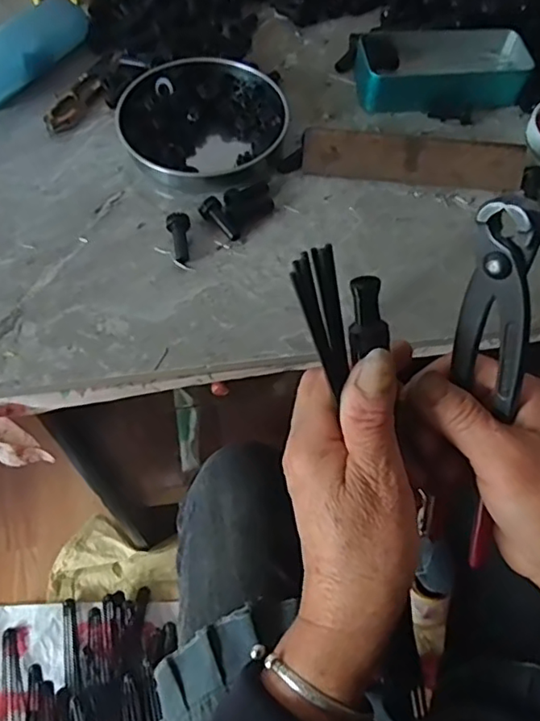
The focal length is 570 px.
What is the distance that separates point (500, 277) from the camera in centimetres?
23.9

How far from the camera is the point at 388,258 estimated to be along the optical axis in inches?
17.38

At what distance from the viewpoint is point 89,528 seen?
106.1 cm

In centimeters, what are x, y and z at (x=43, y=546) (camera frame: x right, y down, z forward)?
(-43.1, 35.3, 109.0)

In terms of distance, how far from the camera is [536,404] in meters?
0.267

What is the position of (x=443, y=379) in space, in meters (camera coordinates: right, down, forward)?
(0.084, 0.009, 0.276)

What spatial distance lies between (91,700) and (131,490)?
1.127 ft

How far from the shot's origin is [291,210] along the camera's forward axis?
1.529 ft

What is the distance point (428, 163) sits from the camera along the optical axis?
1.570 feet

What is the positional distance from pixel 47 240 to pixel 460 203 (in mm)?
333

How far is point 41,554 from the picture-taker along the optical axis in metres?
1.086

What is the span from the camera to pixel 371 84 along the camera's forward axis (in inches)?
20.02

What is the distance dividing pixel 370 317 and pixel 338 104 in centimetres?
36.1

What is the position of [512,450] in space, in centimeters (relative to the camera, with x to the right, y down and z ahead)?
(10.5, 3.9, 25.0)

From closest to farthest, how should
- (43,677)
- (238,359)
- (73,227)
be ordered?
(238,359) → (73,227) → (43,677)

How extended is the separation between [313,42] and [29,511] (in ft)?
3.134

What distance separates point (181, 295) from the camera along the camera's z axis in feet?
1.380

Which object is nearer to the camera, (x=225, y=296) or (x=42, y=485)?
(x=225, y=296)

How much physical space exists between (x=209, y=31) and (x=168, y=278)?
0.299m

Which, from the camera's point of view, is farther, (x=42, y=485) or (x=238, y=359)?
(x=42, y=485)

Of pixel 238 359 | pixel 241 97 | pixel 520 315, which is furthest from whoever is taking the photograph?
pixel 241 97

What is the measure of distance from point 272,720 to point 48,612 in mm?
939

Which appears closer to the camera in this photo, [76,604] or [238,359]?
[238,359]
